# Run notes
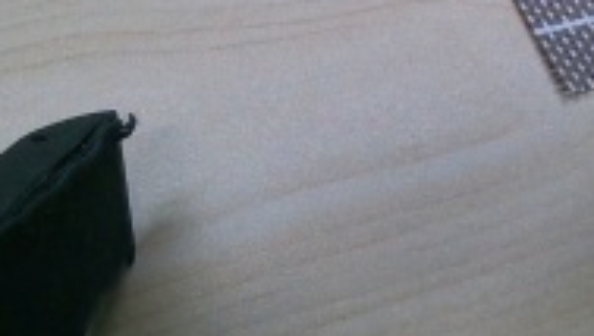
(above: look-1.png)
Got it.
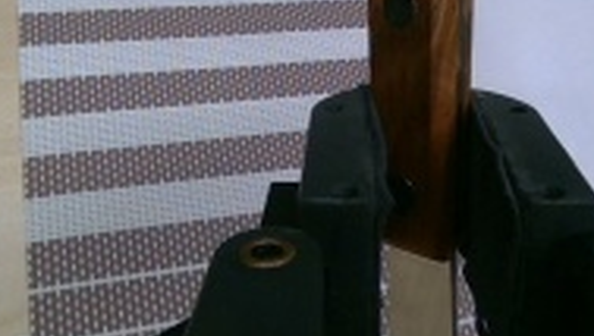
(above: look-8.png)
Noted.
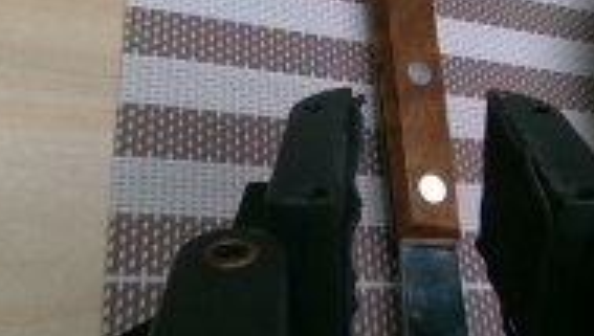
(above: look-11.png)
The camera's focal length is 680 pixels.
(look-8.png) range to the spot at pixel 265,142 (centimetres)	19
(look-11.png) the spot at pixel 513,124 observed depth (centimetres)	9
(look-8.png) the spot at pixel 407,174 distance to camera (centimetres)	10
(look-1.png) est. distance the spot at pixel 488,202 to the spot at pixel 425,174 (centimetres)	1
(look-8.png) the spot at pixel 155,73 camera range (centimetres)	19
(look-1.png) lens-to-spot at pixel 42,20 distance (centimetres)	12
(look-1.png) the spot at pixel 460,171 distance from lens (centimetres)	10
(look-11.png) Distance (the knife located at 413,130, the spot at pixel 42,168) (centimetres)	7
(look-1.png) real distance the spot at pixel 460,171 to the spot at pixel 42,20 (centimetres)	8
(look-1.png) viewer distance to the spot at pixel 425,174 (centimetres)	10
